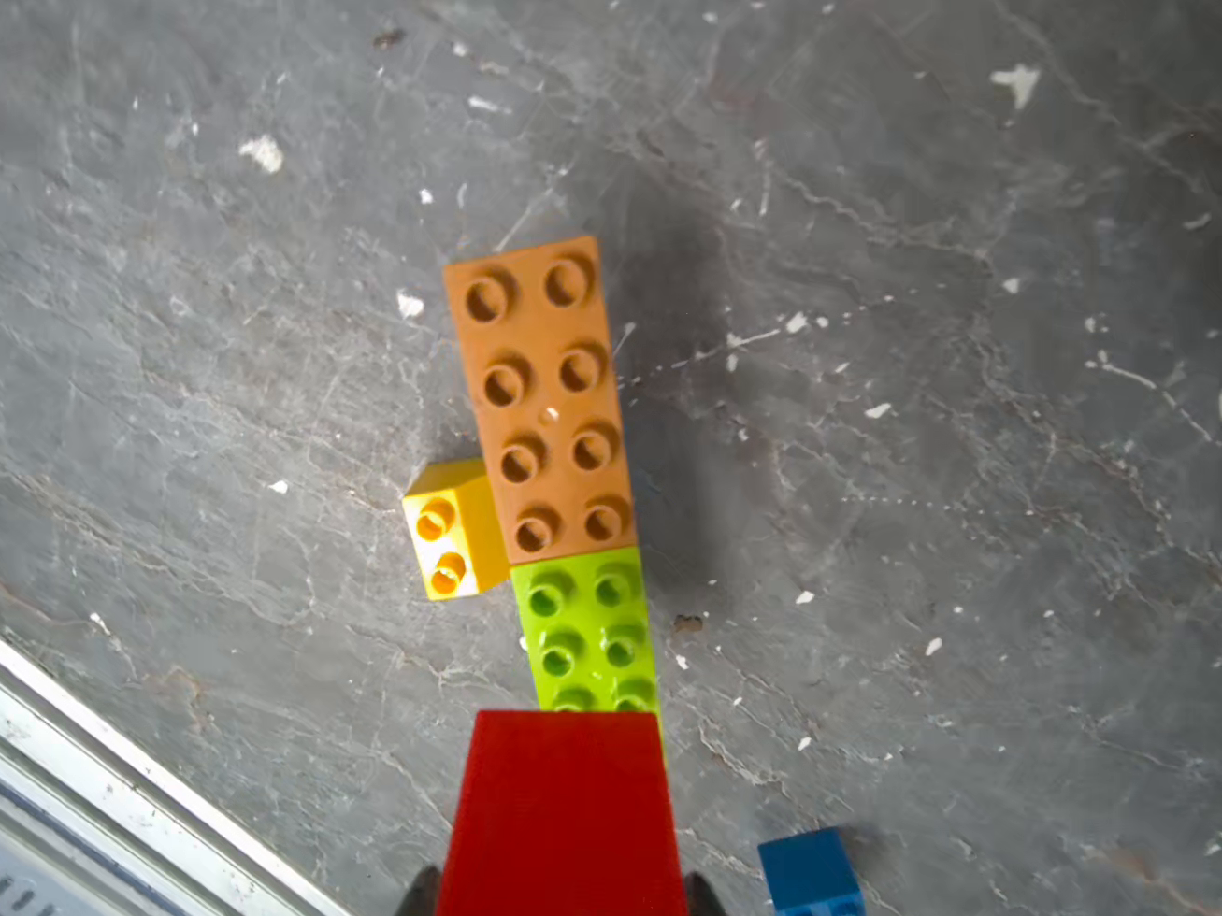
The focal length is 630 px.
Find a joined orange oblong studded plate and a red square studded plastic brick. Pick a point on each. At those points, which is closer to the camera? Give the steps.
Joined orange oblong studded plate: at (541, 401), depth ≈ 13.6 cm
Red square studded plastic brick: at (565, 856), depth ≈ 8.6 cm
Comparison: 8.6 < 13.6
Closer: red square studded plastic brick
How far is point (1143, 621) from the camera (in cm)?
21.5
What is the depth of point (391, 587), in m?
0.221
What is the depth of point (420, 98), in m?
0.165
